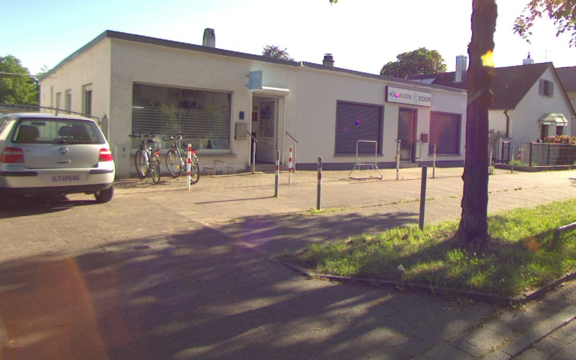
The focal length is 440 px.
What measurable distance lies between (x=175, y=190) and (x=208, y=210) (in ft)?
6.87

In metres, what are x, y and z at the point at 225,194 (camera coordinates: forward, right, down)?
(8.86, -1.25, 0.28)

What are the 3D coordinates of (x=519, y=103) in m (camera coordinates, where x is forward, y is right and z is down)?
(23.52, 12.96, -4.08)

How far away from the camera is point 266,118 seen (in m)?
15.1

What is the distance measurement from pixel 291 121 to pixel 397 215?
715 centimetres

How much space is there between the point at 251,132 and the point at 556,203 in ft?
33.3

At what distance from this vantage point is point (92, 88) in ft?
39.9

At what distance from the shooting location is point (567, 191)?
11826 mm

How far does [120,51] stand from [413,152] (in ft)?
39.5

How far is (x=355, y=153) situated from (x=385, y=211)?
832 centimetres

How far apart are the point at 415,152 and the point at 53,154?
1462 cm

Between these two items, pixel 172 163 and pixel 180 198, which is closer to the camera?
pixel 180 198

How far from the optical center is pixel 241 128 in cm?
1290

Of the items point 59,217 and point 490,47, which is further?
point 59,217

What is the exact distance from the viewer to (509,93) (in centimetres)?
2428

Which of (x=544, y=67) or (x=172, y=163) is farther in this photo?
(x=544, y=67)

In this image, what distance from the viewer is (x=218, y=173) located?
12.4 meters

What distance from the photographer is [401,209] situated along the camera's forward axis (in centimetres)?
809

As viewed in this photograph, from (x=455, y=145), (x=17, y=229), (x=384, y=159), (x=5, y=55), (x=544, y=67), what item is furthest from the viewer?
(x=5, y=55)

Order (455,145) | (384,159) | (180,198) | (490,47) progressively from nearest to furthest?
(490,47) → (180,198) → (384,159) → (455,145)

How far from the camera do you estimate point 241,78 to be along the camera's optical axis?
42.2 ft

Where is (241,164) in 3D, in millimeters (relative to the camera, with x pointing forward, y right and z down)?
(13175, -1395, -457)

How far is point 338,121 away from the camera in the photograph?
15.4 meters
